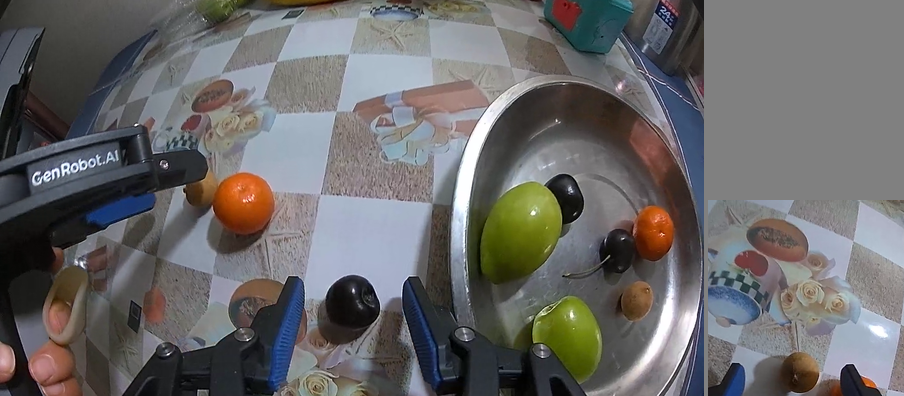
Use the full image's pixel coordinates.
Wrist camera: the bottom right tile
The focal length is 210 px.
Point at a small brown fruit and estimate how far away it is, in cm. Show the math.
Position in the image: (800, 372)
Edges: (781, 372), (819, 372)
Size in pixels = 819 - 781 = 38 px
Actual size: about 2.5 cm
Depth = focal length * actual size / size in pixels = 210 * 2.5 / 38 = 13.8 cm
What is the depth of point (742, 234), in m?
0.162
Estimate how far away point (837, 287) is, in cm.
17.1
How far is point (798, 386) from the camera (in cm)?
12.6
